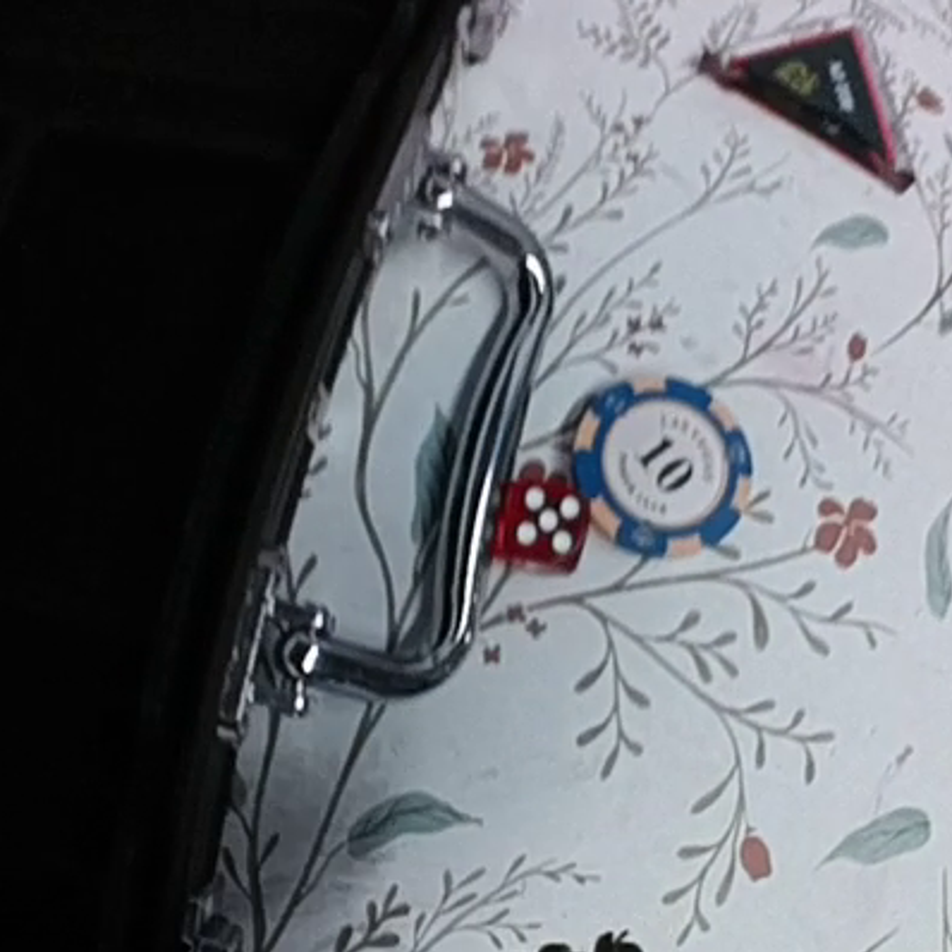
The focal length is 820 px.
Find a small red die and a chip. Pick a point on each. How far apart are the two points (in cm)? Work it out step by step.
Small red die: at (544, 515), depth ≈ 16.7 cm
Chip: at (661, 453), depth ≈ 17.1 cm
Difference in the image plane ≈ 2.8 cm
Depth difference = 17.1 - 16.7 = 0.4 cm
Straight-line distance = √(difference in the image plane² + depth difference²) = √(2.8² + 0.4²) = 2.8 cm
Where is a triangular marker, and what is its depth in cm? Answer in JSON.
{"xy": [816, 82], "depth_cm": 20.2}
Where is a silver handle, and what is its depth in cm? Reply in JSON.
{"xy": [304, 658], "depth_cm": 15.4}
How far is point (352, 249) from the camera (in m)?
0.147
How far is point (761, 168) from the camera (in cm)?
19.8
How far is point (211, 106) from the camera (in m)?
0.150
